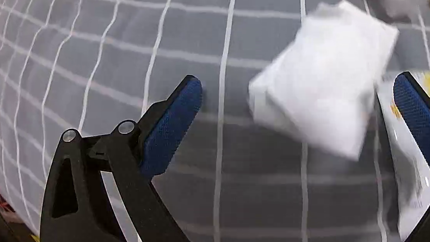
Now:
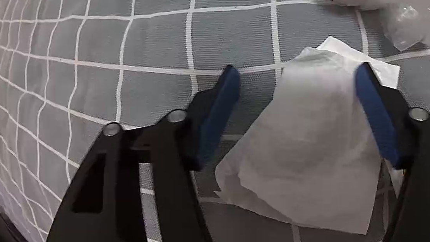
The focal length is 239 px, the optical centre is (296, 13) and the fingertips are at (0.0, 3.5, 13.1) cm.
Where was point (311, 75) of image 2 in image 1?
[329, 23]
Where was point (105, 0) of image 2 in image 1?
out of view
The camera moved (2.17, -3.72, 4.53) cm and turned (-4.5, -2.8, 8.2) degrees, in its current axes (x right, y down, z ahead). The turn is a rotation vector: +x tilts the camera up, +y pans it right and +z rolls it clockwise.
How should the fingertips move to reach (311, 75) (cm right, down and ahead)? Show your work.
Match in image 1: (329, 23)
Lens distortion: small
Corrected for the turn = (329, 23) rotated by (4.5, 2.8, -8.2) degrees = (341, -1)
Shift in y = -1 - 75 = -76 px
Pixels from centre = -1 - 13 = -14 px
Depth = (focal length × move down - pixels from centre × move ahead) / shift = (239 × (-3.72) - (-14) × 4.53) / (-76) = (-889.08 - (-63.42)) / (-76) = -825.66 / (-76) = 10.9 cm
Right of the camera = (x - centre x) × depth / focal length = (311 - 296) × 10.9 / 239 = 0.7 cm
Down from the camera = (y - centre y) × depth / focal length = (75 - 13) × 10.9 / 239 = 2.8 cm
From the fingertips = (right, down, depth) - fingertips = (0.7, 2.8, 10.9) - (0.0, 3.5, 13.1) = (0.7, -0.7, -2.2) cm
Between the fingers? maybe
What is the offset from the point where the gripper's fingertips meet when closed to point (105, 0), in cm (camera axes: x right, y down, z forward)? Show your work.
Match in image 1: out of view, so can't triangulate
Depth by eye ≈ 13.6 cm
Right of the camera ≈ -14.3 cm
Down from the camera ≈ -1.0 cm
From the fingertips = (right, down, depth) - fingertips = (-14.3, -1.0, 13.6) - (0.0, 3.5, 13.1) = (-14.3, -4.5, 0.5) cm
Between the fingers? no
